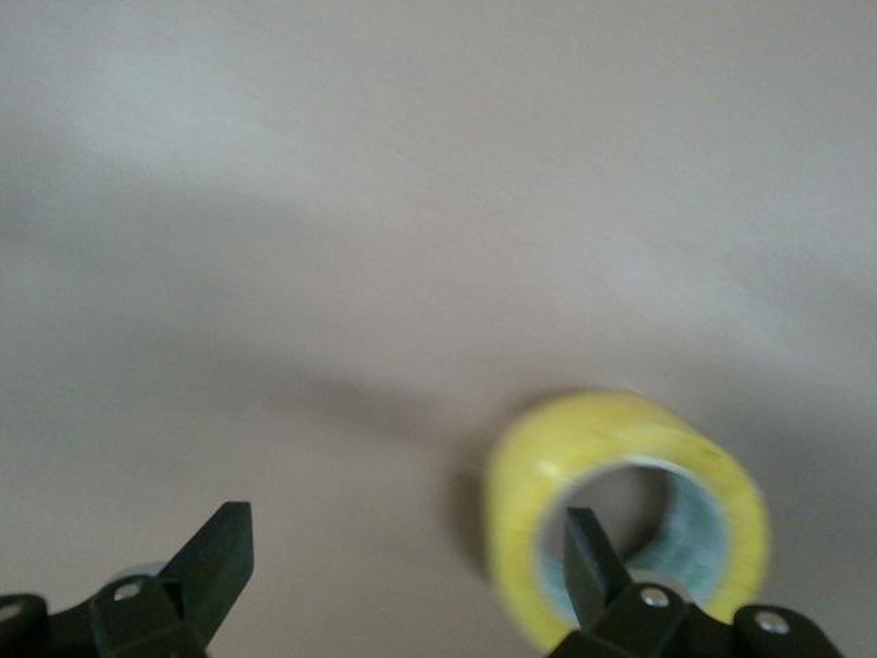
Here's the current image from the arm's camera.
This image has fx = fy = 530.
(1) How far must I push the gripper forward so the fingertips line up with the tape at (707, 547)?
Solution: 2.6 in
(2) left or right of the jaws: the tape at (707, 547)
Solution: right
